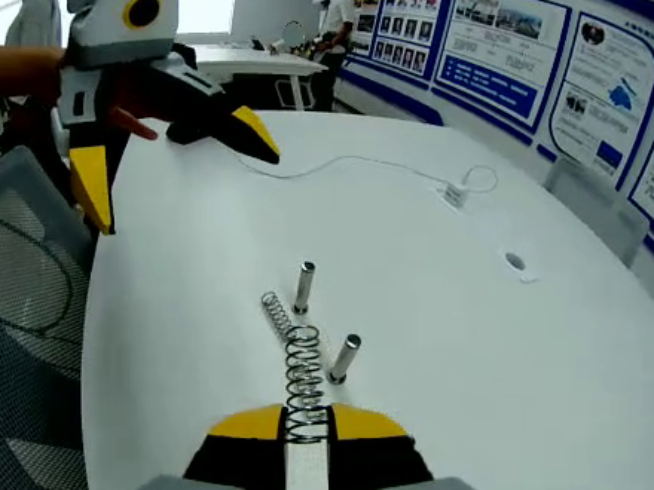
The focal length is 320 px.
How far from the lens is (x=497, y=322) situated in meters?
0.341

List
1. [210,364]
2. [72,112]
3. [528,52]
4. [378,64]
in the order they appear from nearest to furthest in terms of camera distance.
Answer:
[72,112] < [210,364] < [528,52] < [378,64]

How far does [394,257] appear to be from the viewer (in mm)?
401

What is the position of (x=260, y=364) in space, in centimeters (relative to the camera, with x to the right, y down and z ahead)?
(-5.6, 10.2, 24.9)

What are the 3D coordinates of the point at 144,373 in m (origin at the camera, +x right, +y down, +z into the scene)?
(-0.151, 0.106, 0.213)

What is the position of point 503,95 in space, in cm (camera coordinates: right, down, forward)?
(138.6, -117.7, 197.4)

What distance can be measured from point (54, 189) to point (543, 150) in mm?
2477

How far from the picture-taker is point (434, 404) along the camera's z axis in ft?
0.803

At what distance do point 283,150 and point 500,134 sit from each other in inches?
86.80

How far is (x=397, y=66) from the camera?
3011 mm

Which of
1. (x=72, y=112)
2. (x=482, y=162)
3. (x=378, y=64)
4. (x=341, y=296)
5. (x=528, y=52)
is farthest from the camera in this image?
(x=378, y=64)

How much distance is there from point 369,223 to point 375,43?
3743mm

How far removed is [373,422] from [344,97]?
4671mm

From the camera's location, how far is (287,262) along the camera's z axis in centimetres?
35.5

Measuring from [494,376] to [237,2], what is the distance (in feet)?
16.114

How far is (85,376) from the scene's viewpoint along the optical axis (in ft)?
0.627

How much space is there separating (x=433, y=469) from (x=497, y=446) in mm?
74

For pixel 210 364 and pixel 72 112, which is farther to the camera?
pixel 210 364

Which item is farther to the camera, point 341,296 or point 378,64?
point 378,64

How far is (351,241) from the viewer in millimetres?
410

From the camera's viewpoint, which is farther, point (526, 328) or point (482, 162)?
point (482, 162)

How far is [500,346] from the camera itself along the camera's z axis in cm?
31.2

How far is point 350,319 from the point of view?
306 millimetres
